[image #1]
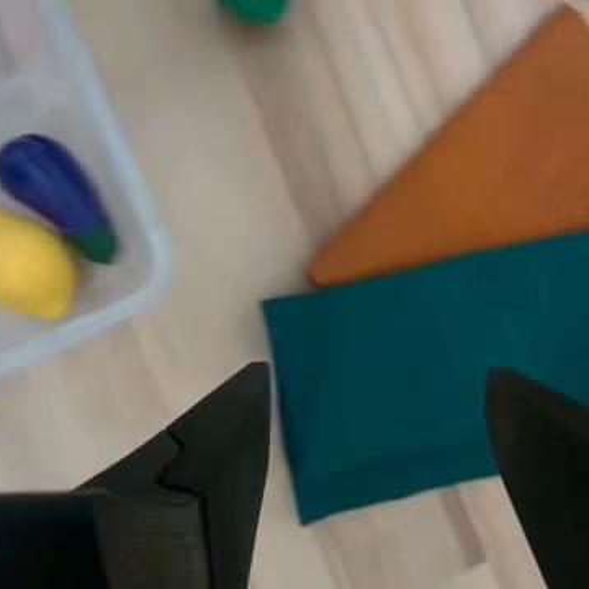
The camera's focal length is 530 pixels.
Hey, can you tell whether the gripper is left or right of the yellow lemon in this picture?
Right
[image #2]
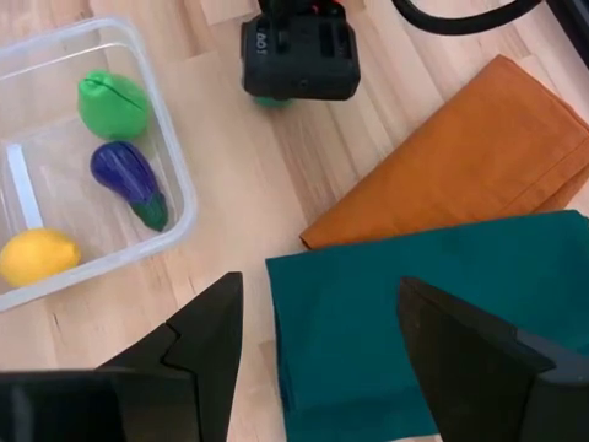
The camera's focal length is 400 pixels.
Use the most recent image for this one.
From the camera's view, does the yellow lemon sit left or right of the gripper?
Left
